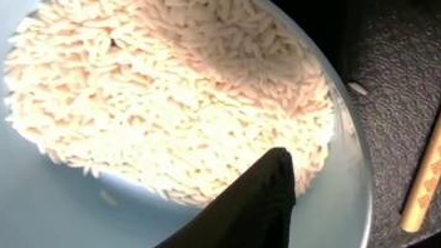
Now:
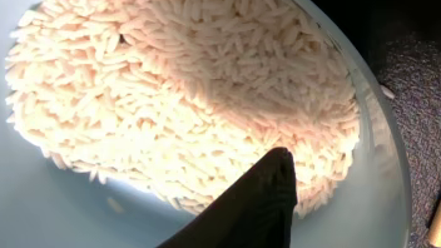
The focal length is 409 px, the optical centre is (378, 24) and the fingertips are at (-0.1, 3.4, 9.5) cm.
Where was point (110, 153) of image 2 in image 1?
[103, 148]
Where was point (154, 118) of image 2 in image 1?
[144, 115]
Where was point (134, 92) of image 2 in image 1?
[125, 91]
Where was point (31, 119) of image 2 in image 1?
[29, 118]
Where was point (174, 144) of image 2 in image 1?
[163, 139]
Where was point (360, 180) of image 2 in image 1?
[334, 172]
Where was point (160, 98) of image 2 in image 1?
[149, 96]
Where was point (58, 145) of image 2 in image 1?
[54, 142]
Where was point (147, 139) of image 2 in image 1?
[137, 135]
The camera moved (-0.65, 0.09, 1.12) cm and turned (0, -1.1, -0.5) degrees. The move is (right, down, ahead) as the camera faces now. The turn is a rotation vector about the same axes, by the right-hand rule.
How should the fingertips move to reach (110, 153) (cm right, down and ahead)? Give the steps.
Same point in image 1: (103, 148)
Lens distortion: small
With the camera's turn undone = (103, 148) rotated by (0, 1.1, 0.5) degrees = (113, 144)
Disparity in y = 144 - 153 = -9 px, too small to triangulate
Depth by eye ≈ 12.0 cm
Right of the camera = (x - centre x) * depth / focal length = (110 - 378) * 12.0 / 409 = -7.9 cm
Down from the camera = (y - centre y) * depth / focal length = (153 - 24) * 12.0 / 409 = 3.8 cm
From the fingertips = (right, down, depth) - fingertips = (-7.9, 3.8, 12.0) - (-0.1, 3.4, 9.5) = (-7.8, 0.4, 2.5) cm
Between the fingers? no
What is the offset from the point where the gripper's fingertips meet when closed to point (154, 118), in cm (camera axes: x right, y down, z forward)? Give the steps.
Same point in image 1: (144, 115)
Lens distortion: small
With the camera's turn undone = (144, 115) rotated by (0, 1.1, 0.5) degrees = (154, 112)
Disparity in y = 112 - 118 = -6 px, too small to triangulate
Depth by eye ≈ 11.5 cm
Right of the camera = (x - centre x) * depth / focal length = (154 - 378) * 11.5 / 409 = -6.3 cm
Down from the camera = (y - centre y) * depth / focal length = (118 - 24) * 11.5 / 409 = 2.6 cm
From the fingertips = (right, down, depth) - fingertips = (-6.3, 2.6, 11.5) - (-0.1, 3.4, 9.5) = (-6.2, -0.8, 2.0) cm
Between the fingers? no
